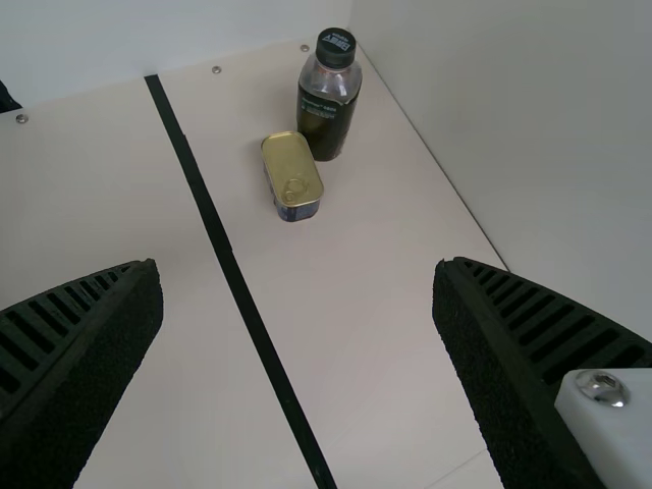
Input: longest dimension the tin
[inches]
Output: approximately 4.2 in
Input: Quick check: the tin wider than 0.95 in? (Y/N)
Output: Y
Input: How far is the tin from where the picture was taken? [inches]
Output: approximately 18.3 in
